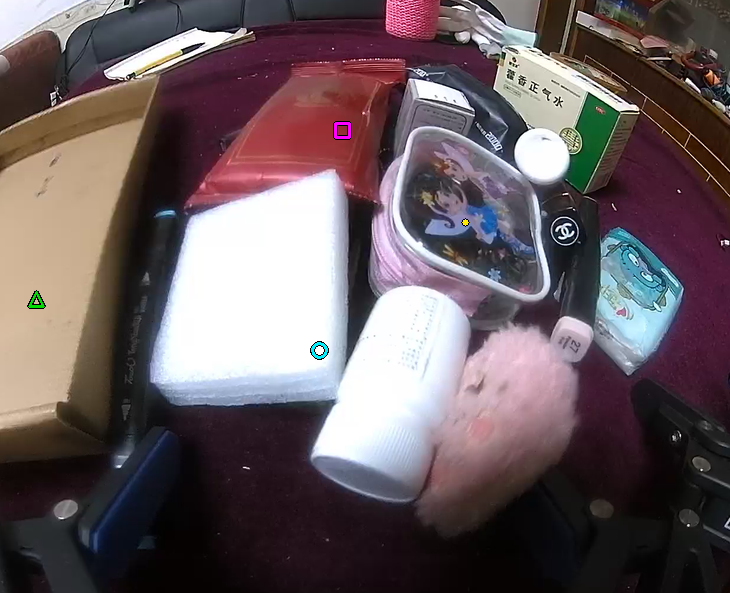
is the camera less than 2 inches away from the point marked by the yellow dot No.
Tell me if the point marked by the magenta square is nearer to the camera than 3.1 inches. No.
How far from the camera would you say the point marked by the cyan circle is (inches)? Maybe 3.8 inches.
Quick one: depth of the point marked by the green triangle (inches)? 4.9 inches, roughly.
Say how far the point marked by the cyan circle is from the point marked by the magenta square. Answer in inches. 4.6 inches or so.
